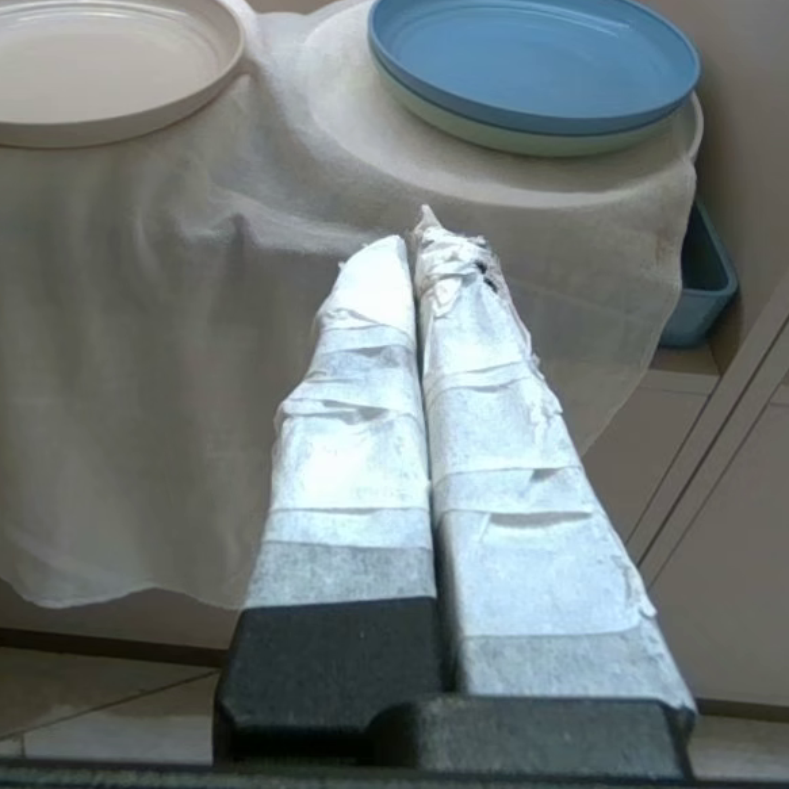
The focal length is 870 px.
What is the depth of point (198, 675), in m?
0.724
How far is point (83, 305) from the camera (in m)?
0.451
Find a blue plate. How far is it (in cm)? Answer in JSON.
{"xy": [527, 49], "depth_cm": 53.8}
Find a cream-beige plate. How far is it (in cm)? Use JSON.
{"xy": [50, 60], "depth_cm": 49.3}
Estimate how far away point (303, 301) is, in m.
0.447
